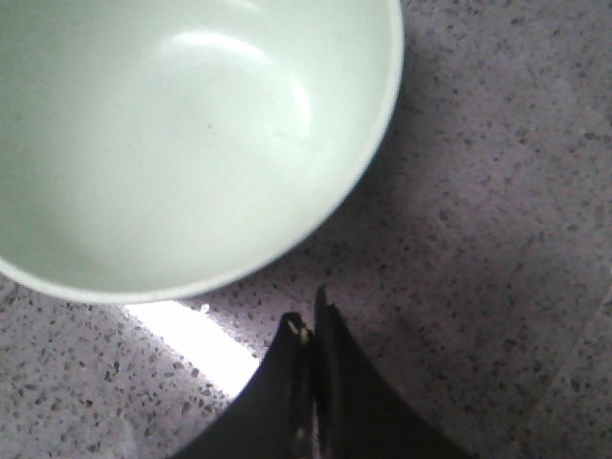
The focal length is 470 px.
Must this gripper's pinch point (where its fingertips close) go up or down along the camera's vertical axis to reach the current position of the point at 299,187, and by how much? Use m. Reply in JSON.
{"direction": "up", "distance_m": 0.043}

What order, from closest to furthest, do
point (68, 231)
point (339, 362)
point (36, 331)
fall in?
point (339, 362) < point (68, 231) < point (36, 331)

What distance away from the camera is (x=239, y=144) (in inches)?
6.78

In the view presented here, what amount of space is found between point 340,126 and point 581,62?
0.321 ft

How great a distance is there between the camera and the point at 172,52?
0.178 m

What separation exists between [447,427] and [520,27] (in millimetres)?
147

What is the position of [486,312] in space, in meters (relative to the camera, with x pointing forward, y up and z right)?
(0.156, -0.031, 0.060)

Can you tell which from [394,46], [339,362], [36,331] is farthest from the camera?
[36,331]

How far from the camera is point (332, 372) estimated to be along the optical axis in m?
0.084

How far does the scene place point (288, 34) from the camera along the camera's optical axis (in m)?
0.165

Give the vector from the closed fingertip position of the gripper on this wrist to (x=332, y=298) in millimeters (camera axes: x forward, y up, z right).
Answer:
(45, 4, 7)

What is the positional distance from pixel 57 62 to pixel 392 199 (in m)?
0.123

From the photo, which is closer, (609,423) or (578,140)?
(609,423)

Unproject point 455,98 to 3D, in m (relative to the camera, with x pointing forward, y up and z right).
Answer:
(0.175, 0.045, 0.057)

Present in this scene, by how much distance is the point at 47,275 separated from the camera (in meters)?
0.112

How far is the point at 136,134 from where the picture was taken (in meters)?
0.172

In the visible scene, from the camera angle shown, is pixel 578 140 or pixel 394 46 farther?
pixel 578 140

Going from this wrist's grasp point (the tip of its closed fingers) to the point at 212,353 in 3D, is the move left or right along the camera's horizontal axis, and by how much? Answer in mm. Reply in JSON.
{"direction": "left", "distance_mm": 33}

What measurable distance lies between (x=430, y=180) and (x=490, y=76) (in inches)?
1.84

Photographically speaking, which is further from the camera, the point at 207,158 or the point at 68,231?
the point at 207,158

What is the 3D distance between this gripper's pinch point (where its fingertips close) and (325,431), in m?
0.032

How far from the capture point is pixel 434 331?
156 millimetres

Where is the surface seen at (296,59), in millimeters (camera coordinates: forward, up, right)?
(166, 56, -2)

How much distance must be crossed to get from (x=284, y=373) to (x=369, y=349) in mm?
78

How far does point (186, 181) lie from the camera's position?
0.169 metres

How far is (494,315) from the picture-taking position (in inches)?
6.13

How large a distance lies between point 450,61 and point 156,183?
4.66 inches
